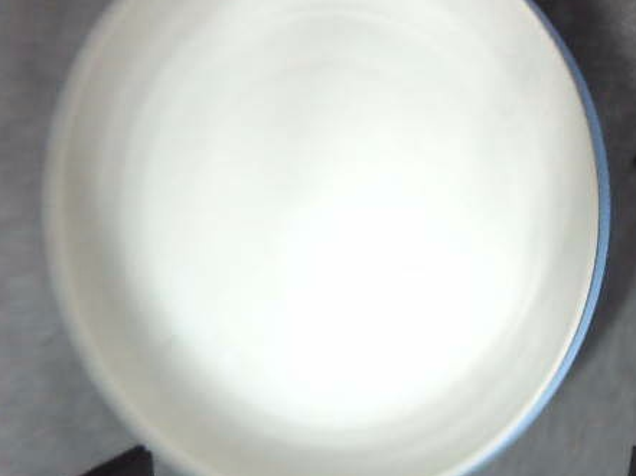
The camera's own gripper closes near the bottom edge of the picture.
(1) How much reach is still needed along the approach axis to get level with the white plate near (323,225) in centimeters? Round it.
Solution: 14 centimeters
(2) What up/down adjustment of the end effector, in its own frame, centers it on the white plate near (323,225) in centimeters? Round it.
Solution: 1 centimeter up
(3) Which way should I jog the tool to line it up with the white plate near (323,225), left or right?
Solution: left
